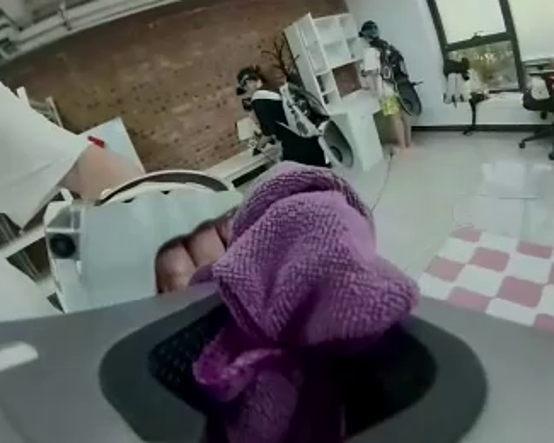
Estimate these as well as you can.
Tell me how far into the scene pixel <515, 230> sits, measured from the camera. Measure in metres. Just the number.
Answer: 1.40
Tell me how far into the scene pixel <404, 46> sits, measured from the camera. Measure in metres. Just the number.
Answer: 2.68
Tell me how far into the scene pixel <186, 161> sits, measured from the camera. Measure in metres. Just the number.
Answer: 2.67
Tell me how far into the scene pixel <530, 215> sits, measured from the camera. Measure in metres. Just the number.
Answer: 1.40
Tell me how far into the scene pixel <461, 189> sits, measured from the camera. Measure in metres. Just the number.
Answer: 1.99
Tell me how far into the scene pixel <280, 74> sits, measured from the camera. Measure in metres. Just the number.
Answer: 2.81
